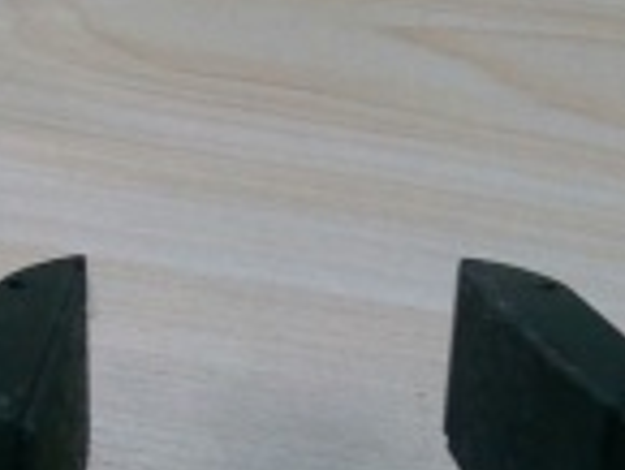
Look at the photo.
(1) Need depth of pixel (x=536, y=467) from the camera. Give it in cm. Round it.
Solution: Approximately 8 cm
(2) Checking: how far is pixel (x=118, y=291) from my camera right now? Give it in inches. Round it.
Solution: Approximately 6 in
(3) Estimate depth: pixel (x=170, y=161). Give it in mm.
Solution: Approximately 174 mm
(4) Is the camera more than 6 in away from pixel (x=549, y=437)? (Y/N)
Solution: N
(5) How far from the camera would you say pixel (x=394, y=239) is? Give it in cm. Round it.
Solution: Approximately 17 cm
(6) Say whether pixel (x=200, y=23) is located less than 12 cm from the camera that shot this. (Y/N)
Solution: N
